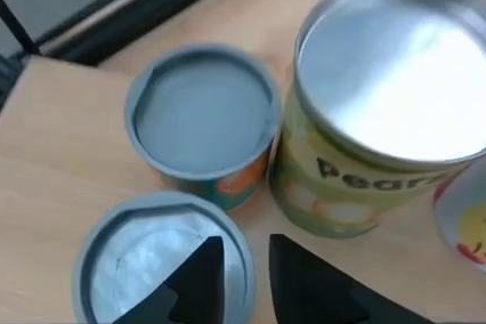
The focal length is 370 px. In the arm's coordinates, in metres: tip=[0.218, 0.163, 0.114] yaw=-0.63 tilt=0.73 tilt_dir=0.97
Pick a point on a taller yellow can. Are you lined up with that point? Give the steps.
Taller yellow can: pixel (390, 114)
Where the gripper would land if it went straight down: (242, 263)
Gap right in the picture ≈ 0.041 m
Gap up in the picture ≈ 0.035 m
Picture right, in the arm's axes = (cos(yaw), sin(yaw)) = (cos(-0.63), sin(-0.63)) = (0.808, -0.589)
Picture up, in the arm's axes = (-sin(yaw), cos(yaw)) = (0.589, 0.808)
Move = gap right × picture right + gap up × picture up = 0.041 × (0.808, -0.589) + 0.035 × (0.589, 0.808) = (0.054, 0.004) m
Goal = tip + move = (0.218, 0.163) + (0.054, 0.004) = (0.272, 0.167) m
Length of the move = √(0.054² + 0.004²) = 0.054 m
Lined up (within 0.02 m)? 0.054 ≥ 0.02, so no
